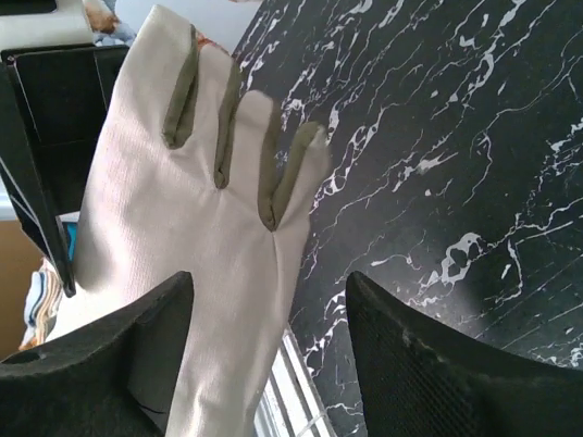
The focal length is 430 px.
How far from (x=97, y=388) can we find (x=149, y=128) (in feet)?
0.462

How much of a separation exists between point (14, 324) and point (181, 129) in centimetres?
129.9

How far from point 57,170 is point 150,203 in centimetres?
9.6

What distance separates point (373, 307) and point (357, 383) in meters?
0.282

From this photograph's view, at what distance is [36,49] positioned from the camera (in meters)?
0.222

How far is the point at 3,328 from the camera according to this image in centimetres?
118.9

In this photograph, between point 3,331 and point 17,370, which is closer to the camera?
point 17,370

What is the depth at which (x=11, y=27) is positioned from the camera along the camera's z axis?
0.699ft

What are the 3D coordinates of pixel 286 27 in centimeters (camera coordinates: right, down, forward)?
(-0.7, -26.6, 59.7)

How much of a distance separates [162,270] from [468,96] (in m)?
0.285

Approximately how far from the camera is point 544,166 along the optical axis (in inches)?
11.52

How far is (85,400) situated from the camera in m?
0.063

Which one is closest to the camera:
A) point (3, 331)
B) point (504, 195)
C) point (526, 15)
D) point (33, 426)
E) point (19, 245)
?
point (33, 426)

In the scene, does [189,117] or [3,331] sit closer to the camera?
[189,117]

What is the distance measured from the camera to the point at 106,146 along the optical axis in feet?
0.625

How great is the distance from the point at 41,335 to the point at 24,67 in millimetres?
702

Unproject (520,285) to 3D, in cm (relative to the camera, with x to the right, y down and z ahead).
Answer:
(15.2, 4.4, 28.5)

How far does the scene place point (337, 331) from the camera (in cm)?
39.3

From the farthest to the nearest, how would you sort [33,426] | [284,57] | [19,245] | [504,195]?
1. [19,245]
2. [284,57]
3. [504,195]
4. [33,426]

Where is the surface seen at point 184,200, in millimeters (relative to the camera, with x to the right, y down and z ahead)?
(-48, -8, 190)

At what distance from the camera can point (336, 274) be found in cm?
41.2

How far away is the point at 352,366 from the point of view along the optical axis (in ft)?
1.214

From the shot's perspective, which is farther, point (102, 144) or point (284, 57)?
point (284, 57)
